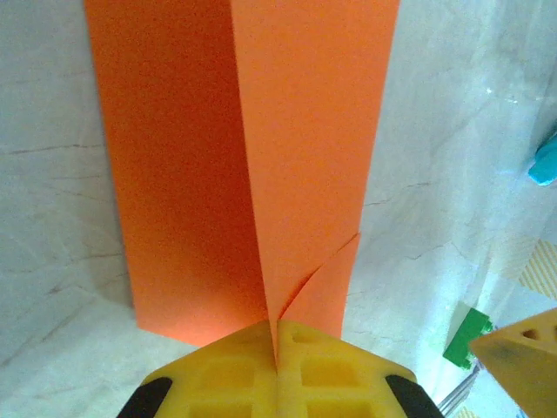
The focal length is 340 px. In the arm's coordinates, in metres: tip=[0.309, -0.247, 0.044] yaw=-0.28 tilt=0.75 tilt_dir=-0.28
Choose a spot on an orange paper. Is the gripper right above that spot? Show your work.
Orange paper: at (240, 104)
Where the gripper would land: (252, 319)
Error right in the image ≈ 0.003 m
Error up in the image ≈ 0.059 m
Image right, in the arm's axes = (cos(yaw), sin(yaw)) = (cos(-0.28), sin(-0.28)) = (0.961, -0.276)
Image up, in the arm's axes = (-sin(yaw), cos(yaw)) = (0.276, 0.961)
Move = error right * image right + error up * image up = 0.003 * (0.961, -0.276) + 0.059 * (0.276, 0.961) = (0.019, 0.056) m
Goal = tip + move = (0.309, -0.247) + (0.019, 0.056) = (0.328, -0.191) m
Distance to move = sqrt(0.019^2 + 0.056^2) = 0.059 m
Lined up (within 0.02 m)? 0.059 >= 0.02, so no
